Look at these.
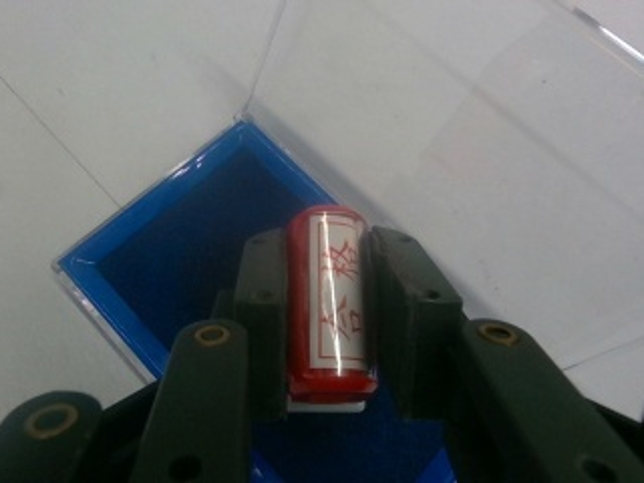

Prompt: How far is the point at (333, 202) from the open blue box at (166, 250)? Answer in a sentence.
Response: The actual distance between the point at (333, 202) and the open blue box at (166, 250) is close to 6.0 cm.

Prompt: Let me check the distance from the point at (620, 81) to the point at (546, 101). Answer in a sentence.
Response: The vector from the point at (620, 81) to the point at (546, 101) has a length of 4.2 cm.

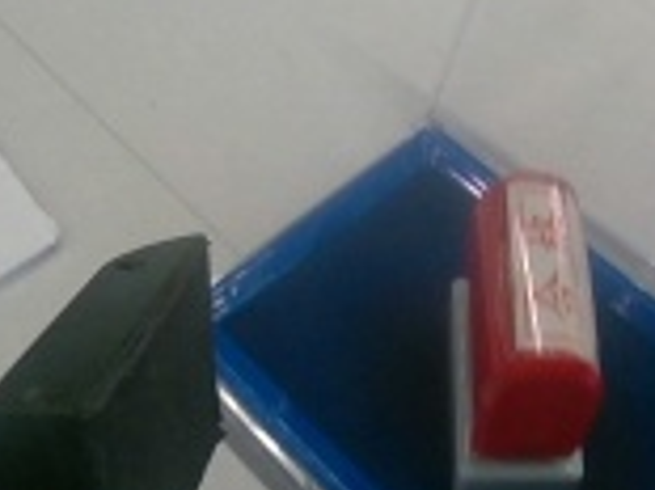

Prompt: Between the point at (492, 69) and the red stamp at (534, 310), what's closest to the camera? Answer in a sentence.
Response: In the depth comparison of the point at (492, 69) and the red stamp at (534, 310), the closer one is the red stamp at (534, 310).

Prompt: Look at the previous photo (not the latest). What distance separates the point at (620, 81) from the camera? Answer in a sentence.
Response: The depth at the point at (620, 81) is 21.6 cm.

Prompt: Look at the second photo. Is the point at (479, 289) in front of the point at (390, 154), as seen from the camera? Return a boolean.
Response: True

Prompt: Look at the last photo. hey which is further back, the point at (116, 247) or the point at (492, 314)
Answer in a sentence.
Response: Of the two, the point at (116, 247) and the point at (492, 314), the farther is the point at (116, 247).

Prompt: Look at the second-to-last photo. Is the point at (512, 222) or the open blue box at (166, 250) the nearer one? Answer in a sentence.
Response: Measured from the camera, the closer of the point at (512, 222) and the open blue box at (166, 250) is the open blue box at (166, 250).

